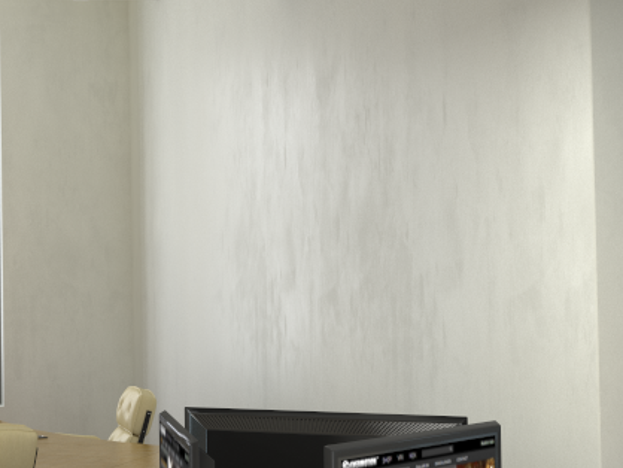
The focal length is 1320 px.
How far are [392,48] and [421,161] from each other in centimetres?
65

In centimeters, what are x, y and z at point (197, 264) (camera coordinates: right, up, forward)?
(-83, -23, 991)

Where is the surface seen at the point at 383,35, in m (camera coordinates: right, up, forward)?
(0.34, 0.99, 6.97)

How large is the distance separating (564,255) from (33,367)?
6826 millimetres

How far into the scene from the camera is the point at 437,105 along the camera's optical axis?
6.44 metres

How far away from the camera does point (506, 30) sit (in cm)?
589

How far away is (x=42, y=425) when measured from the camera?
11385mm

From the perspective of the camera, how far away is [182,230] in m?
10.3

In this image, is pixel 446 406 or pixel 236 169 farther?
pixel 236 169

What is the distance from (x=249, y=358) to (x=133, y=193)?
3.27m

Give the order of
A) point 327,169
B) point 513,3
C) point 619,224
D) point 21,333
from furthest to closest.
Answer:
point 21,333 > point 327,169 > point 513,3 > point 619,224

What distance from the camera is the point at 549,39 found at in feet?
18.3

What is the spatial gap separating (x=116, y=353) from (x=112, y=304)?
1.43 ft

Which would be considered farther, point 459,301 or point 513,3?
point 459,301

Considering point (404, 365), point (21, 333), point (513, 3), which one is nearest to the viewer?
point (513, 3)

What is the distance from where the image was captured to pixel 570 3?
17.9ft

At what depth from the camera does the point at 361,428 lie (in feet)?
12.8

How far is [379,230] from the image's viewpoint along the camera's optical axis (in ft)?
23.0

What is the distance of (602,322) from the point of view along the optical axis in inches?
209

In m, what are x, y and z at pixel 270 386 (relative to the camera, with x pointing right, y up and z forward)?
(-0.26, -0.95, 8.48)

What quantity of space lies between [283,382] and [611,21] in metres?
3.56

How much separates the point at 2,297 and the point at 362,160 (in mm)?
5118
